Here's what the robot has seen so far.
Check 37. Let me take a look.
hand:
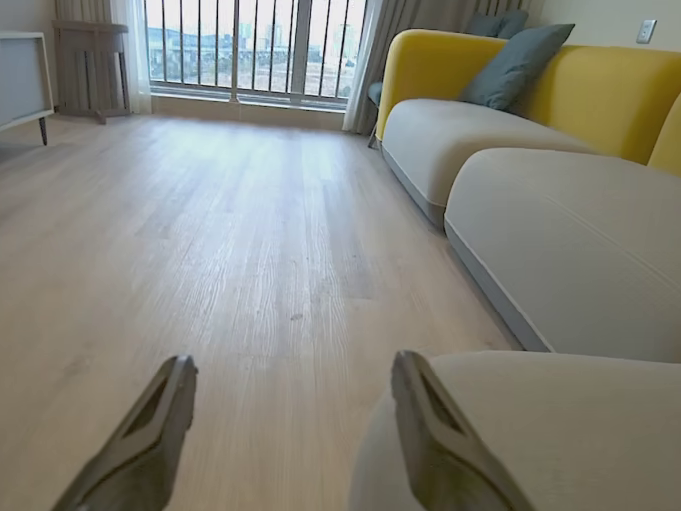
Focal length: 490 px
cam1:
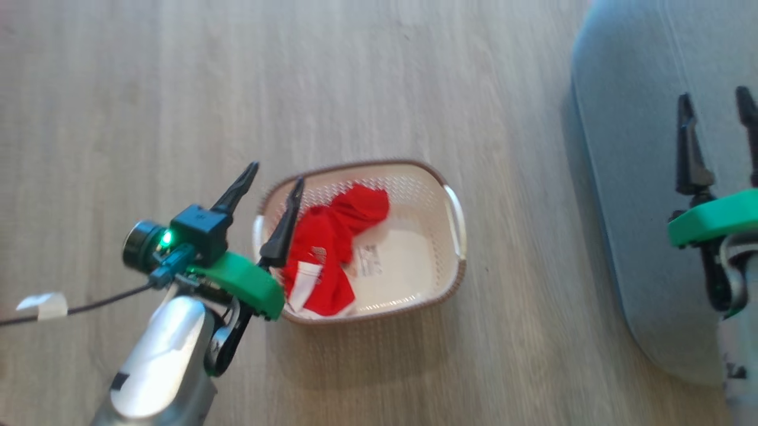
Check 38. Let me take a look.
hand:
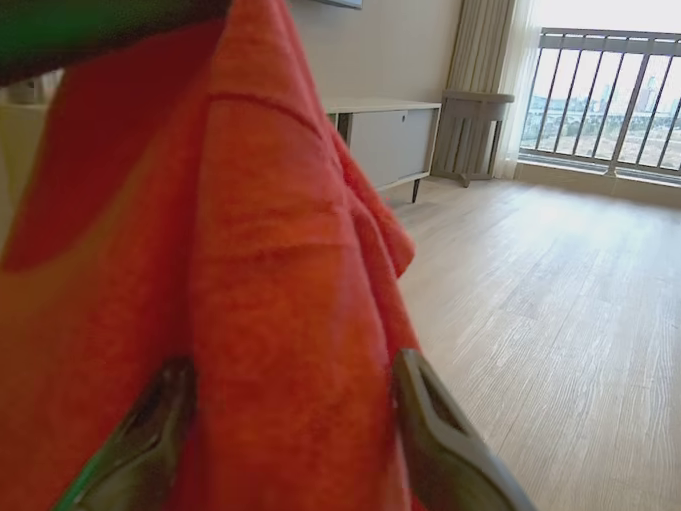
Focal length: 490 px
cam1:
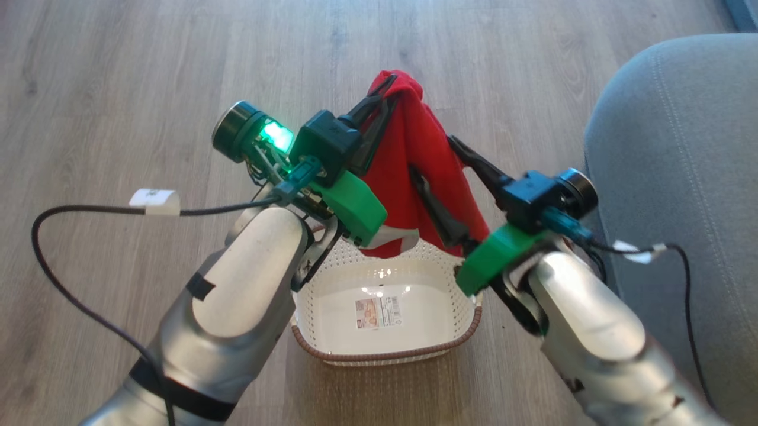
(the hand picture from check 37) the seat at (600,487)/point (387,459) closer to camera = seat at (600,487)
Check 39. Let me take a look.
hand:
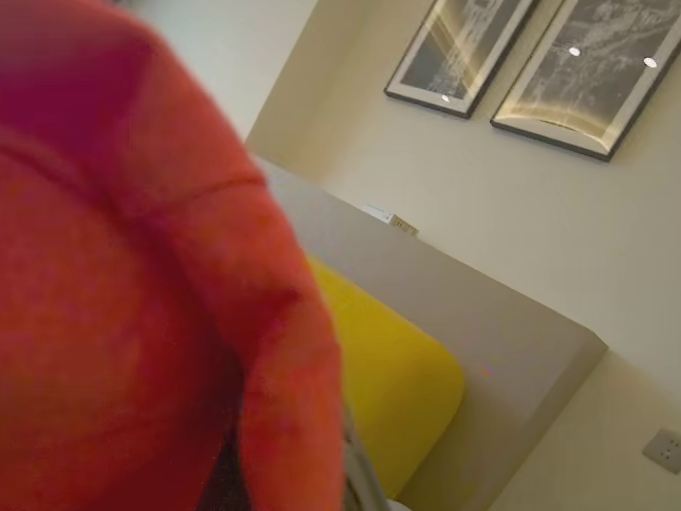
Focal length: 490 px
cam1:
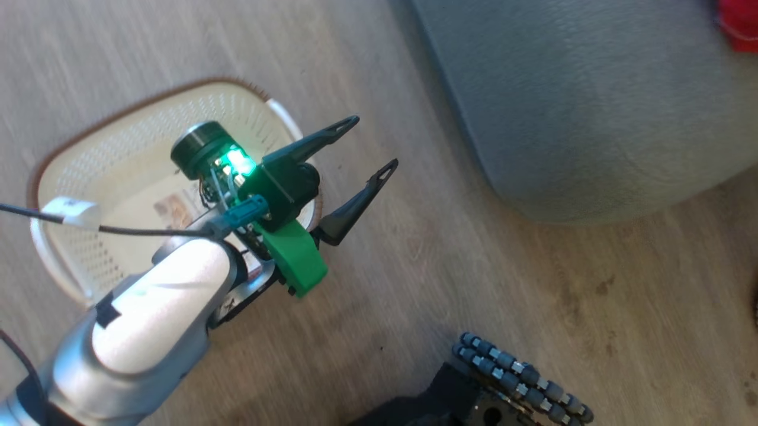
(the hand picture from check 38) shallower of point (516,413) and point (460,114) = point (516,413)
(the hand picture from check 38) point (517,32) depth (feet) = 10.3
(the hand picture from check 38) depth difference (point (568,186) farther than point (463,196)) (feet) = 1.7
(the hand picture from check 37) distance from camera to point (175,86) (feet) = 11.7
